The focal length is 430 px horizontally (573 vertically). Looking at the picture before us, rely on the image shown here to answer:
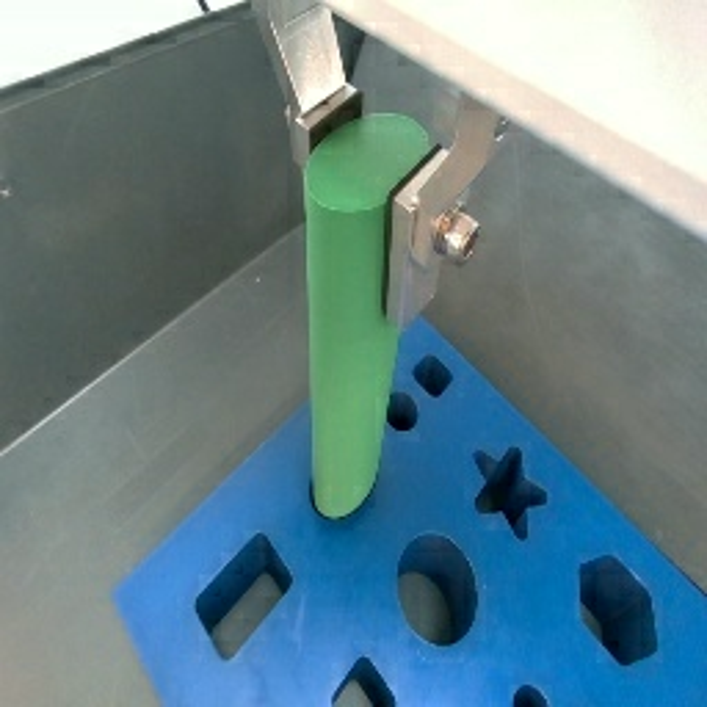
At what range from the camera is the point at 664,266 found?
0.289 metres

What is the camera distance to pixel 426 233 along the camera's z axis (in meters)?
0.113

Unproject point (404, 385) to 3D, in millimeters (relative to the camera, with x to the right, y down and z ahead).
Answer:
(39, 16, 285)

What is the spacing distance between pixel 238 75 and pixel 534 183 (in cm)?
23.5

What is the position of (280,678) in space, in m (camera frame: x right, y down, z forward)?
(-0.030, 0.113, 0.199)

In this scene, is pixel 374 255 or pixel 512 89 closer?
pixel 512 89

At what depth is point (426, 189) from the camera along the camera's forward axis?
109mm

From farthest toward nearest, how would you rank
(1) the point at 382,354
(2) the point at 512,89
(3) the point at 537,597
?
(3) the point at 537,597 > (1) the point at 382,354 > (2) the point at 512,89

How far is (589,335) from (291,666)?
25.9 cm

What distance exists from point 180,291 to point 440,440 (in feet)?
0.746

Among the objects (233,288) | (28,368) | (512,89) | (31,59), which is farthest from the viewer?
(233,288)

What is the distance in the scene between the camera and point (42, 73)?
0.252m

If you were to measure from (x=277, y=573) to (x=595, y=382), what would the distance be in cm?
24.0

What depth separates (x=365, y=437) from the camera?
0.579 ft

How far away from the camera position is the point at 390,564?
22.9 centimetres

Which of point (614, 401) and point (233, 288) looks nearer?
point (614, 401)

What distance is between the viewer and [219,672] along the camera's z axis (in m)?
0.198

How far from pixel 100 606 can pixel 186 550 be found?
76 mm

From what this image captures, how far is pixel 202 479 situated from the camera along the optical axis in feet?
0.965

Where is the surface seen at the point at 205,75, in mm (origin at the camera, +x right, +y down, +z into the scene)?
(-102, -151, 311)

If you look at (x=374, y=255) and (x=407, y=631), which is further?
(x=407, y=631)

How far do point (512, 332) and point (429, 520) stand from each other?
14.9cm

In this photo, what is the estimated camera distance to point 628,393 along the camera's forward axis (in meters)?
0.298
